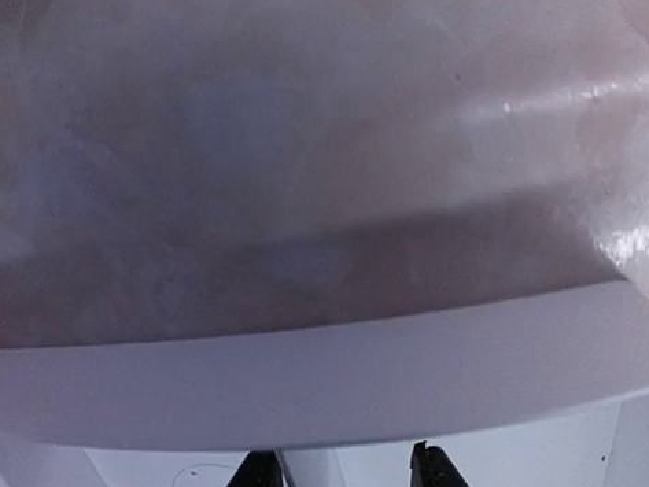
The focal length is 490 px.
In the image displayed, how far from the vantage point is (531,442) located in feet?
0.374

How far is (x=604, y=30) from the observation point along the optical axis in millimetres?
77

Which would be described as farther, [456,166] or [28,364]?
[28,364]

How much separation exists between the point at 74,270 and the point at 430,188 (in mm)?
85

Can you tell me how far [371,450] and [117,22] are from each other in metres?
0.116

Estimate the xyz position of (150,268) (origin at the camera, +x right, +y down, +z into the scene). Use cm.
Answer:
(-4.0, 0.6, 10.6)

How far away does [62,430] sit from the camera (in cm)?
8.2

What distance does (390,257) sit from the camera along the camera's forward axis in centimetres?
9.9

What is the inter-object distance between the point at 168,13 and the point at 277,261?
0.183 feet

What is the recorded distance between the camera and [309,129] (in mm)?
91

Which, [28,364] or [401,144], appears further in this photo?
[28,364]

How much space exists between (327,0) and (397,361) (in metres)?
0.068

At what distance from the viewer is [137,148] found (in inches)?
3.75

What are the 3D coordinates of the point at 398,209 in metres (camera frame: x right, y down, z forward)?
(0.015, -0.007, 0.095)

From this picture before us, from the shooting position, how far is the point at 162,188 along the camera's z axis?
0.321ft

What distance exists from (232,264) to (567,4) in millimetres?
86

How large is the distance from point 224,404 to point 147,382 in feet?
0.072

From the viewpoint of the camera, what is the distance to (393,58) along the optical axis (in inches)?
3.31

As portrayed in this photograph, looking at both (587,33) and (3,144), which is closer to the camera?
(587,33)

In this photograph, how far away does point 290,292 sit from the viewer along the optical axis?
104 millimetres

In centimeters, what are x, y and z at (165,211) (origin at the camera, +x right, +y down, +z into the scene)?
(-3.4, -0.7, 10.0)
